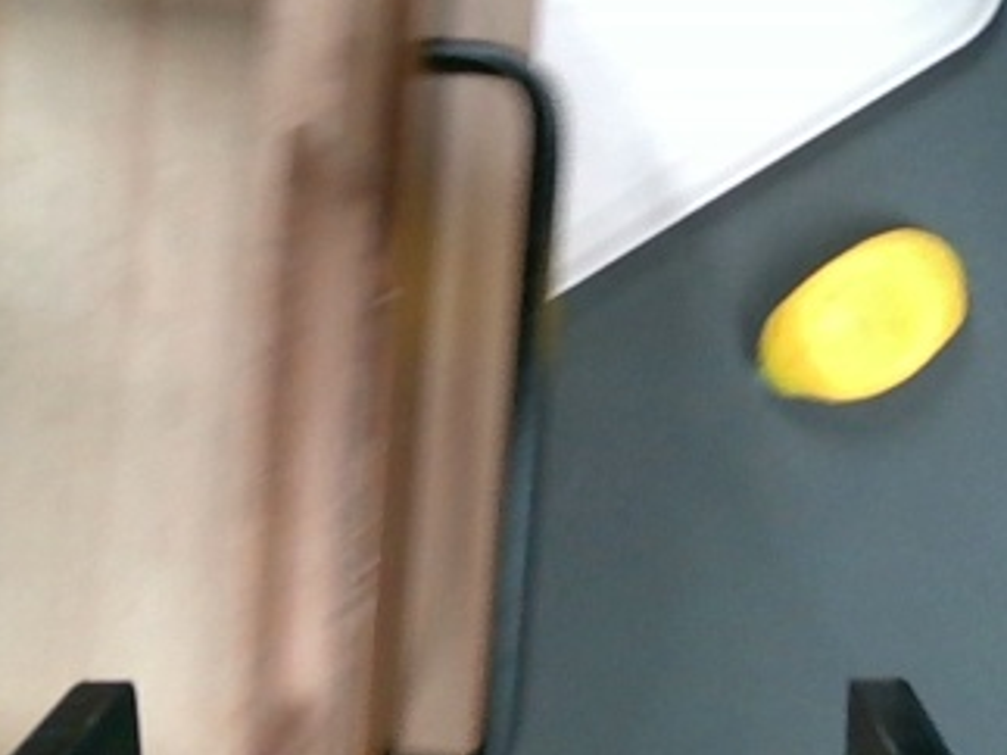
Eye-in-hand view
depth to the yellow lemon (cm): 45
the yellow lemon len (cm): 8
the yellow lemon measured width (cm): 5
